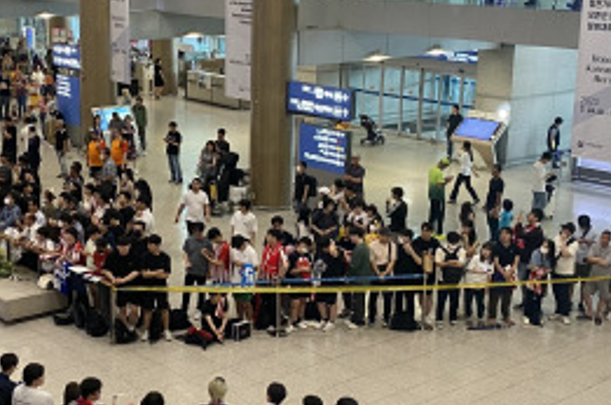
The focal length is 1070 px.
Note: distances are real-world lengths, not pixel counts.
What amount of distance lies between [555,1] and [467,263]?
6.95 m

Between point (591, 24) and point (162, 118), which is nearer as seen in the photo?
point (591, 24)

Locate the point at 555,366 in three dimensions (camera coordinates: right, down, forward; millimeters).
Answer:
(3009, 1987, 13070)

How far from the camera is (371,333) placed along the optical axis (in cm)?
1409

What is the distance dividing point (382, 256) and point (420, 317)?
1076 mm

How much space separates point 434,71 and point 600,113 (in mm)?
13853

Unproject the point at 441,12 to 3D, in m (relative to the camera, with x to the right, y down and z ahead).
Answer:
(2.55, -3.57, 20.92)

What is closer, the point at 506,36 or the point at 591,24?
the point at 591,24

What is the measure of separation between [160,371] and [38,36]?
38.9m

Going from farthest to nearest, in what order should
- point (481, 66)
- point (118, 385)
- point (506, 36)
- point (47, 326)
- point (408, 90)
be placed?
point (408, 90)
point (481, 66)
point (506, 36)
point (47, 326)
point (118, 385)

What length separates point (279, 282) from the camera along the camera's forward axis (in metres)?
14.0

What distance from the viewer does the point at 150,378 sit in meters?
12.1

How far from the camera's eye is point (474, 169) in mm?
23414

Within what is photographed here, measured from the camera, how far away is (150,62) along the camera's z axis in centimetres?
3782

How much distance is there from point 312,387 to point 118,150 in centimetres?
1086

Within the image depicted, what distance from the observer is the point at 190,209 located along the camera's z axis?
17165mm

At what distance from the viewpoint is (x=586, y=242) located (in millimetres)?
15099

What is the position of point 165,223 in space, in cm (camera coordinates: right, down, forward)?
(-259, 39, 1958)

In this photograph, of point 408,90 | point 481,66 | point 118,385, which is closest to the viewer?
point 118,385

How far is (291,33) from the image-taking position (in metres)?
21.1

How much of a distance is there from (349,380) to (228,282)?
2.57 meters

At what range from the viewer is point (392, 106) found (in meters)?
31.5

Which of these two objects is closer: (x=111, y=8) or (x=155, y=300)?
(x=155, y=300)
